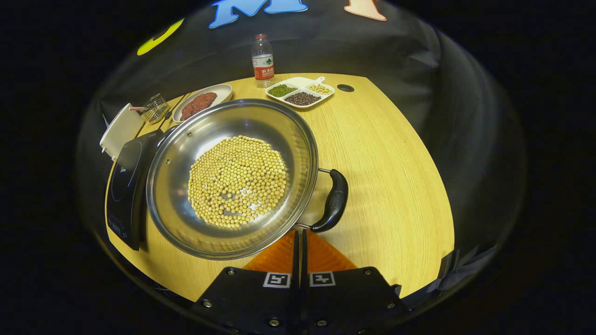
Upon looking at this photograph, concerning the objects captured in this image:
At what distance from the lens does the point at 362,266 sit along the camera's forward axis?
14.9 cm

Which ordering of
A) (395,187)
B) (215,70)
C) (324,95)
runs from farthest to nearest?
(215,70) → (324,95) → (395,187)

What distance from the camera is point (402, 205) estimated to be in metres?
0.193

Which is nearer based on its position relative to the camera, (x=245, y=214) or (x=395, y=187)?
(x=245, y=214)

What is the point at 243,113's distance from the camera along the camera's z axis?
0.761ft

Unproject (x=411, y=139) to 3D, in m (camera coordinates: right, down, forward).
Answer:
(0.264, -0.083, 0.267)

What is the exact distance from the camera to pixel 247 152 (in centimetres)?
23.1

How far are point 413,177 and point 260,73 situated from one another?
1.606 ft

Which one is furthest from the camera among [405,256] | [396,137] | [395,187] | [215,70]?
[215,70]

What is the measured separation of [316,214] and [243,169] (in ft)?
0.430

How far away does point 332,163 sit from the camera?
0.241 m

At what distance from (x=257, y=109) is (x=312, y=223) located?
0.723 feet

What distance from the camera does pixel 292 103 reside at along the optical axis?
0.311 metres

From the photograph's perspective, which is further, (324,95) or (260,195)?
(324,95)

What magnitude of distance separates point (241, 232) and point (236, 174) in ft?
0.321

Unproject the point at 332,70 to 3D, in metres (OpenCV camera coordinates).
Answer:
(0.131, -0.447, 0.443)

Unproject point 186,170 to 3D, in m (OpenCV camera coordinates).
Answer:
(-0.200, -0.001, 0.212)

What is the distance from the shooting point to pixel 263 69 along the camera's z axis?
32.9 centimetres

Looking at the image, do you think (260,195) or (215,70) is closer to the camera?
(260,195)

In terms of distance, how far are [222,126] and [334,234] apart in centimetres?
27.5

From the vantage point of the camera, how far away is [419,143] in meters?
0.260

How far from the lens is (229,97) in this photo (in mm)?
343

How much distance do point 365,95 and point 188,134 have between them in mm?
470
